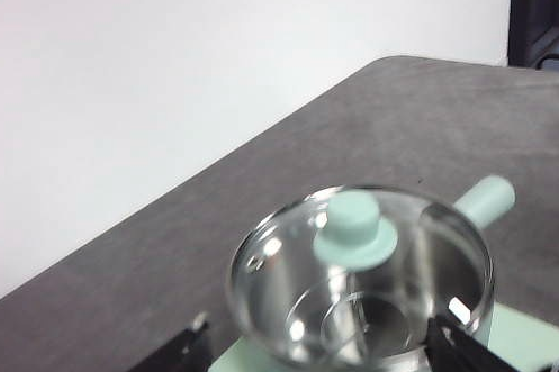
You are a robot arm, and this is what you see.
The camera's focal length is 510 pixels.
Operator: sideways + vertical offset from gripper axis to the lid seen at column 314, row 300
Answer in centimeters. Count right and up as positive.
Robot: [-0.4, -11.6]
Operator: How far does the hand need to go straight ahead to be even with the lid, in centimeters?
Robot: 21.4
